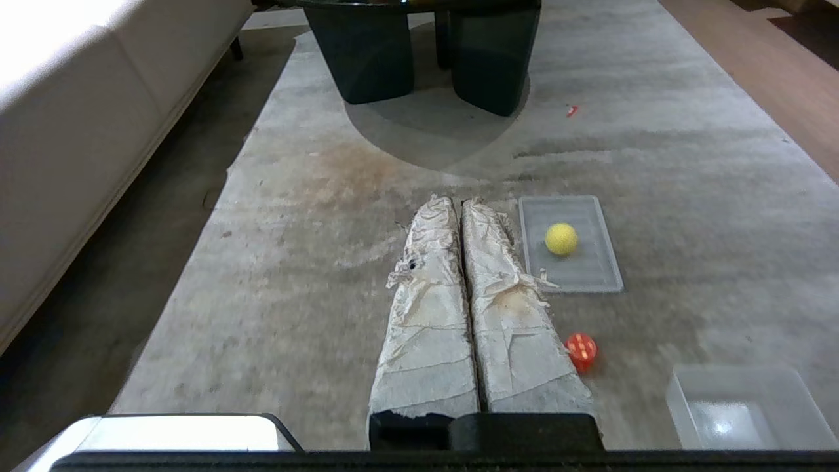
Operator: Roughly how far is the tennis ball from the red die in the actual scene? Reply in plain English.
Robot: That's roughly 24.1 cm.
Operator: Check whether the width of the tennis ball is under 4 cm. Yes or no?
Robot: no
Operator: Looking at the picture, what's the actual width of the flat ribbed lid? Reply in plain English.
Robot: Around 19.0 cm across.
